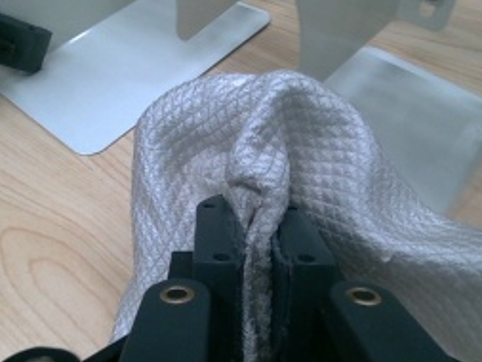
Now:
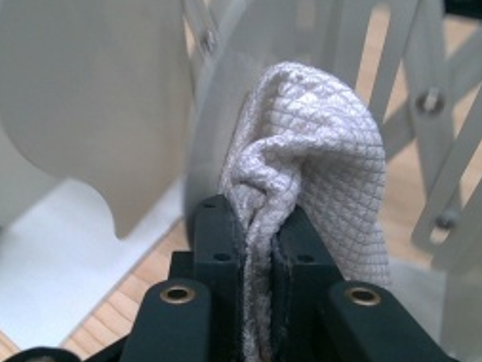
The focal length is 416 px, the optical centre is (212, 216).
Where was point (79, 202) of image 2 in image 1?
[136, 27]
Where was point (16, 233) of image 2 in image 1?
[66, 51]
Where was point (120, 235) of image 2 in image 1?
[181, 49]
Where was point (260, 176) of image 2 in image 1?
moved
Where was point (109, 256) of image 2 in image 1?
[167, 71]
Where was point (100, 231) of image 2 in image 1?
[157, 51]
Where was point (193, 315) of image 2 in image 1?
on the gripper
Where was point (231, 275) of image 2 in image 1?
on the gripper
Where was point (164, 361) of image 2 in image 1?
on the gripper
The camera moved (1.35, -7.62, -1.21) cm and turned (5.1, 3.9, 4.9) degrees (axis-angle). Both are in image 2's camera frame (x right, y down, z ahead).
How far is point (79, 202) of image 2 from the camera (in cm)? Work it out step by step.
Same point in image 1: (136, 27)
Lens distortion: small
Without the rotation = (136, 27) rotated by (-5.1, -3.9, -4.9) degrees = (95, 76)
Disparity in y = 76 − 202 = -126 px
Pixels from centre = 76 − 216 = -140 px
Depth = (focal length × move down − pixels from centre × move ahead) / disparity = (416 × (-7.62) − (-140) × (-1.21)) / (-126) = (-3169.92 − 169.4) / (-126) = -3339.32 / (-126) = 26.5 cm
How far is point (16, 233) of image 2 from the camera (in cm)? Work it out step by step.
Same point in image 1: (66, 51)
Lens distortion: small
Without the rotation = (66, 51) rotated by (-5.1, -3.9, -4.9) degrees = (26, 103)
Disparity in y = 103 − 233 = -130 px
Pixels from centre = 103 − 216 = -113 px
Depth = (focal length × move down − pixels from centre × move ahead) / disparity = (416 × (-7.62) − (-113) × (-1.21)) / (-130) = (-3169.92 − 136.73) / (-130) = -3306.65 / (-130) = 25.4 cm
